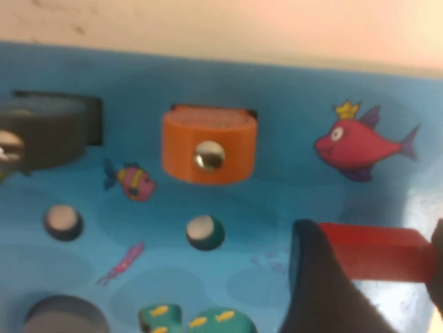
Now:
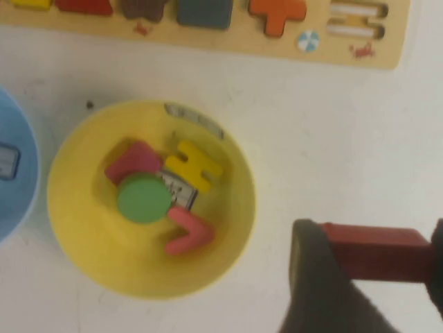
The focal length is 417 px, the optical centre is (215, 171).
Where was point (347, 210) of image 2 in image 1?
out of view
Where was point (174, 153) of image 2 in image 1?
out of view
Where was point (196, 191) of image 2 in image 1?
out of view
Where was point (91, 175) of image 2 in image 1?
out of view
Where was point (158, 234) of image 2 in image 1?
out of view
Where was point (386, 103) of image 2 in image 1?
out of view
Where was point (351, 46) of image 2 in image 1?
out of view
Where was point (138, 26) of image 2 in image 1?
out of view
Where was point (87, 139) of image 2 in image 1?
out of view
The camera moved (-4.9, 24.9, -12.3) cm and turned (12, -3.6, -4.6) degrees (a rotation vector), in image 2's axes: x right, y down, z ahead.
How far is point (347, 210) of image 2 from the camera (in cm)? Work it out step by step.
In image 1: out of view, so can't triangulate
Depth by eye: about 27.3 cm
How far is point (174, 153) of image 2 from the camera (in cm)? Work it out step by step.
In image 1: out of view, so can't triangulate
Depth by eye: about 27.7 cm
